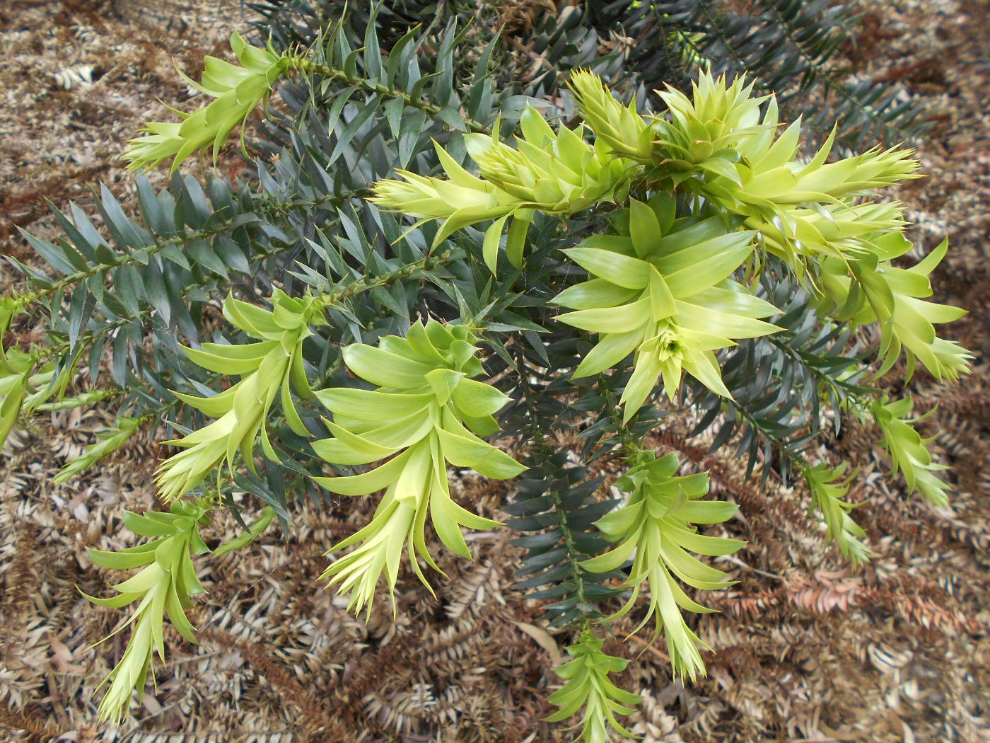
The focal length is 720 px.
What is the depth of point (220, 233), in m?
0.523
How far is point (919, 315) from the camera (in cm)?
45.7
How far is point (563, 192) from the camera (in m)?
0.368
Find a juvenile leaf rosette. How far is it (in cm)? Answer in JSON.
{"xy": [416, 448], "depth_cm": 36.9}
